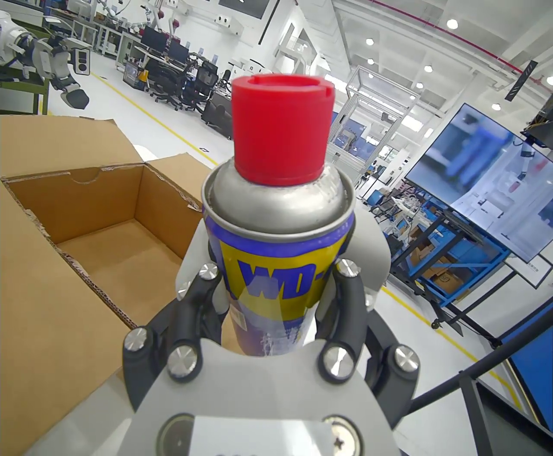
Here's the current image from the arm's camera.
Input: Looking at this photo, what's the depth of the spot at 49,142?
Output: 0.32 m
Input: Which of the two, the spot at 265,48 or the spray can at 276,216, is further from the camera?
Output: the spot at 265,48
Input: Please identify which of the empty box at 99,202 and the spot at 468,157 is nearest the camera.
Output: the empty box at 99,202
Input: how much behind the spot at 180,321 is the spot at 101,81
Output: 3.25 m
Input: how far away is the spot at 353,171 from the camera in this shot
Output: 3.29 m
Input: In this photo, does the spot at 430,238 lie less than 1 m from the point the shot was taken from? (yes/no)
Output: no
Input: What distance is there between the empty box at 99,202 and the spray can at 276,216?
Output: 0.47 m
